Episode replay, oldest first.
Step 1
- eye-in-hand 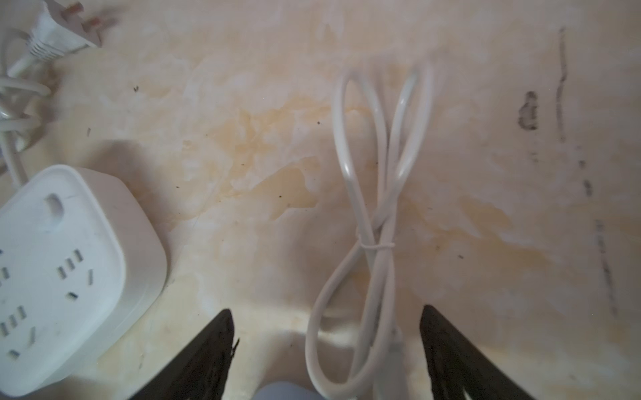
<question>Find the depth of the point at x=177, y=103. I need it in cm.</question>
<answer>Approx. 16.2 cm.</answer>
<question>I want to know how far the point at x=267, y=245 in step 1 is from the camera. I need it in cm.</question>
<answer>Approx. 13.6 cm.</answer>
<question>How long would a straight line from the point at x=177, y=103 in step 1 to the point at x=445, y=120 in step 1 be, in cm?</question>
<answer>Approx. 18.2 cm.</answer>
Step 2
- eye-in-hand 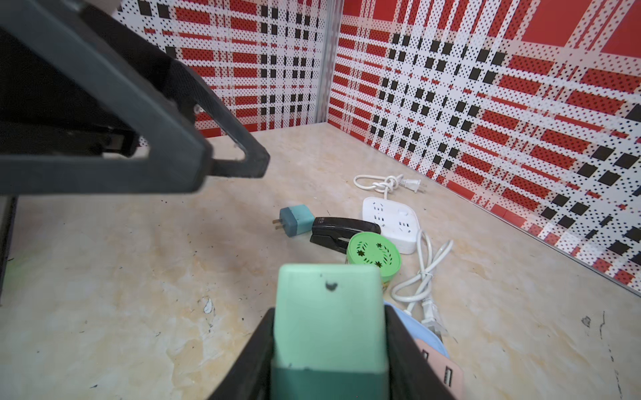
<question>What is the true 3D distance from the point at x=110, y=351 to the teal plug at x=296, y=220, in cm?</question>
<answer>Approx. 22.9 cm.</answer>
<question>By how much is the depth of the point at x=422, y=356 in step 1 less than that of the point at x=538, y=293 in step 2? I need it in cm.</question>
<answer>22.7 cm.</answer>
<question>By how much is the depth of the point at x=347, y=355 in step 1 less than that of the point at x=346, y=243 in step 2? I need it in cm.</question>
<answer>22.0 cm.</answer>
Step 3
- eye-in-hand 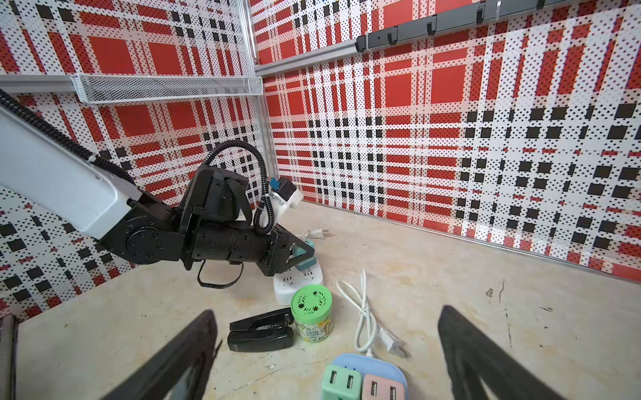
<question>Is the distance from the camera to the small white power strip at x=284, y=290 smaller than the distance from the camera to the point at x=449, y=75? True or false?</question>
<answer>True.</answer>
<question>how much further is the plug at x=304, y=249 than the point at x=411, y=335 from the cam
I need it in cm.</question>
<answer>Approx. 7.1 cm.</answer>
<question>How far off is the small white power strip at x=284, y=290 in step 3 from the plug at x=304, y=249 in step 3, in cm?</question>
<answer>Approx. 8.0 cm.</answer>
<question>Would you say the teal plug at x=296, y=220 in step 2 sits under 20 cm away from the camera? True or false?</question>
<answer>False.</answer>
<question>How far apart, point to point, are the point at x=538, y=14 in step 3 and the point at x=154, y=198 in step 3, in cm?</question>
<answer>Approx. 68.8 cm.</answer>
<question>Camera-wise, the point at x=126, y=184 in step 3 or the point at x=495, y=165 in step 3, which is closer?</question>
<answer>The point at x=126, y=184 in step 3.</answer>
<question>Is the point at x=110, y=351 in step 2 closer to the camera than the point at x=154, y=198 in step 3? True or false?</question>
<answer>True.</answer>
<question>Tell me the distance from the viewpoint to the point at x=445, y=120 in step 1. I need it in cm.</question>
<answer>Approx. 13.2 cm.</answer>
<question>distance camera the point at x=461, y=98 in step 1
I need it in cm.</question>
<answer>Approx. 13.2 cm.</answer>
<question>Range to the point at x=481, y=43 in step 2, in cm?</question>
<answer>Approx. 47.8 cm.</answer>
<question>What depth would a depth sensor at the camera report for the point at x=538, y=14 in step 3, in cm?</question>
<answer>Approx. 39.5 cm.</answer>
